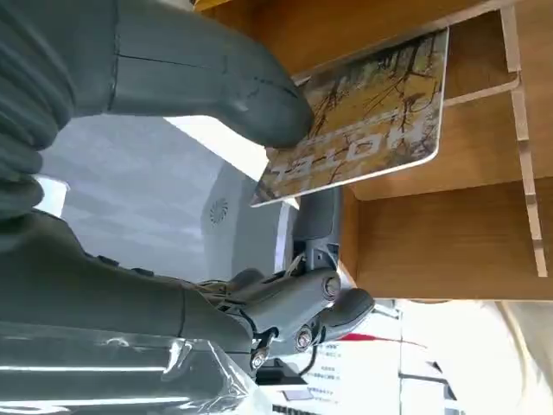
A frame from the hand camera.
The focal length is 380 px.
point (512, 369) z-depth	46.0 centimetres
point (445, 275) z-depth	19.4 centimetres
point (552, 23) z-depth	13.2 centimetres
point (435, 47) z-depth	10.8 centimetres
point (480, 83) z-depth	11.5 centimetres
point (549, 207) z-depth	17.6 centimetres
